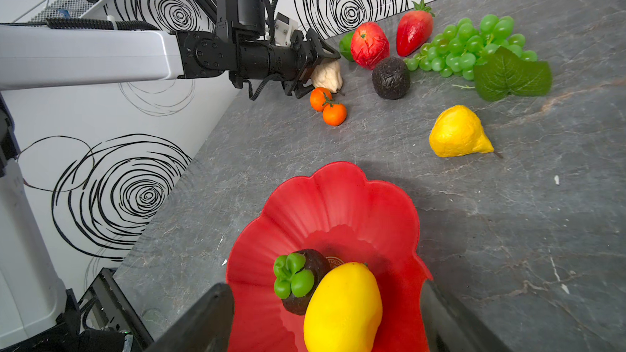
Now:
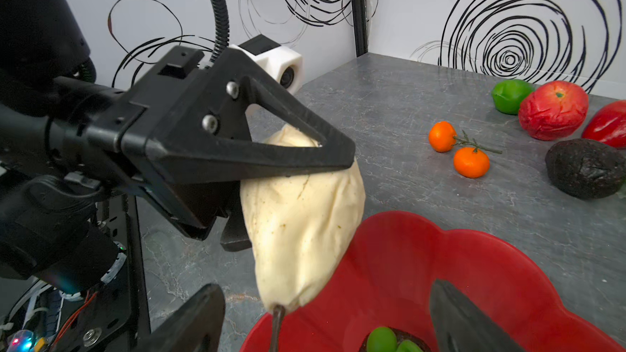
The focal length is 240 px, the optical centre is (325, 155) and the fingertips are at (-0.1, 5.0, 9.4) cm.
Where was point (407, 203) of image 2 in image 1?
[305, 169]
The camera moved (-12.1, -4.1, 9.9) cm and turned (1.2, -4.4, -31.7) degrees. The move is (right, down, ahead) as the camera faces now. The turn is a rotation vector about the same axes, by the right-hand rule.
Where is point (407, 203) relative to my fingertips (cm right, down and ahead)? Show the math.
Match in image 1: (305, 169)
Lens distortion: small
Corrected for the turn = (305, 169) rotated by (-1.2, 4.4, 31.7) degrees = (317, 166)
Parallax in x = 317 - 407 = -90 px
Pixels from centre = 317 - 325 = -8 px
Depth = (focal length · move right - pixels from centre · move ahead) / parallax = (240 · (-12.1) - (-8) · 9.9) / (-90) = (-2904 - (-79.2)) / (-90) = -2824.8 / (-90) = 31.4 cm
Right of the camera ≈ 10.7 cm
Down from the camera ≈ 5.8 cm
From the fingertips = (right, down, depth) - fingertips = (10.7, 5.8, 31.4) - (-0.1, 5.0, 9.4) = (10.8, 0.8, 22.0) cm
If I closed now, would that point be between the fingertips? no
